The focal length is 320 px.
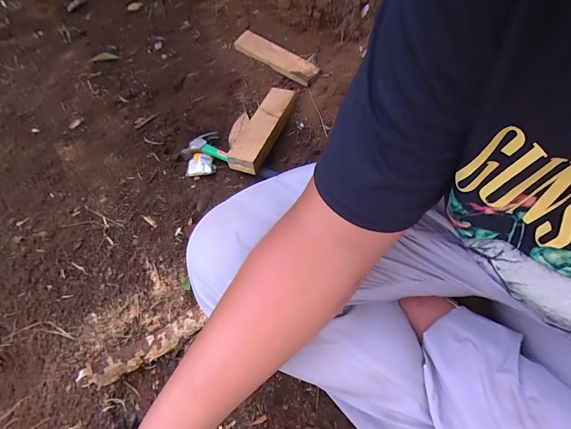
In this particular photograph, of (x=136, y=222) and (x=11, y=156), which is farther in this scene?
(x=11, y=156)

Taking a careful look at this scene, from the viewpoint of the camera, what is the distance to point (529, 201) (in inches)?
9.18

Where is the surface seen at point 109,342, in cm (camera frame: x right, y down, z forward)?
(-27.5, 19.9, 50.2)

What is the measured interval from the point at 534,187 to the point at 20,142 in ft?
3.08

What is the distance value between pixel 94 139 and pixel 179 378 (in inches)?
26.01

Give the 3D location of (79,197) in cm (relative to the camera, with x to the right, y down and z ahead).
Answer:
(-41.4, -3.3, 64.7)

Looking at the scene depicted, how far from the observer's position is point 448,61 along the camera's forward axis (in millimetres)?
190

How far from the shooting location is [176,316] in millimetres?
531

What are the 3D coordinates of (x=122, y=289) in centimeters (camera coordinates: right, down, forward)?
(-28.0, 13.0, 55.5)

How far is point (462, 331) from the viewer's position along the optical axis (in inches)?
15.48

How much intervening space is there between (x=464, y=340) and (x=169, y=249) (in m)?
0.49

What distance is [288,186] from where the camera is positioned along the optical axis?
41.4cm

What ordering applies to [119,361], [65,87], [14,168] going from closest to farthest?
[119,361] < [14,168] < [65,87]

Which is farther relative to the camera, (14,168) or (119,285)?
(14,168)

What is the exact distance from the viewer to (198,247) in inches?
14.96

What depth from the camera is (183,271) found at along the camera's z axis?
22.77 inches

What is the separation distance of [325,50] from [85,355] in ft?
2.75

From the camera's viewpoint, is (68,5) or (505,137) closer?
(505,137)

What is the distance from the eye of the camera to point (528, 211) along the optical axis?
238mm

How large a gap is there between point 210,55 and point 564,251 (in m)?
0.88

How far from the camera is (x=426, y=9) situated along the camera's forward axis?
187 millimetres

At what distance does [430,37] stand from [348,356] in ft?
0.99

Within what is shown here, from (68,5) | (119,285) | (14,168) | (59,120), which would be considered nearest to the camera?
(119,285)
